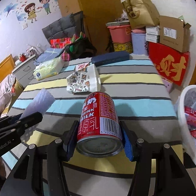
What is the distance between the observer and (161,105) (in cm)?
16.2

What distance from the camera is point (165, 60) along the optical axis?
2.002 ft

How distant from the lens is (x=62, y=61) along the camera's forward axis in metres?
0.404

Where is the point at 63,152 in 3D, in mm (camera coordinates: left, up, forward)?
(29, -46, 64)

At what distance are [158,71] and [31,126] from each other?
99.4 centimetres

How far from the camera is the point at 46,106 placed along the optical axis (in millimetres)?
146

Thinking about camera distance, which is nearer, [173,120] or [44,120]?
[173,120]

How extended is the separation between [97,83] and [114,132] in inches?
6.57

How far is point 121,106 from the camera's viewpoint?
185mm

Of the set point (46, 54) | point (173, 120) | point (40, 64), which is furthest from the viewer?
point (46, 54)

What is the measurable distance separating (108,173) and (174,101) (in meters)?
0.973

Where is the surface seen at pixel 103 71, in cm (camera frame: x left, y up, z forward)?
(-1.6, 8.6, 29.7)

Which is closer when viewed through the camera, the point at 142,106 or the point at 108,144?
the point at 108,144

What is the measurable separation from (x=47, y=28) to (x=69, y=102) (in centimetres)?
93.0

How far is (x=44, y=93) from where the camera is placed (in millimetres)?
147

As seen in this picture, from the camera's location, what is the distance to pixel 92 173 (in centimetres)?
10.7

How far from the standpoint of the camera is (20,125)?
0.088m
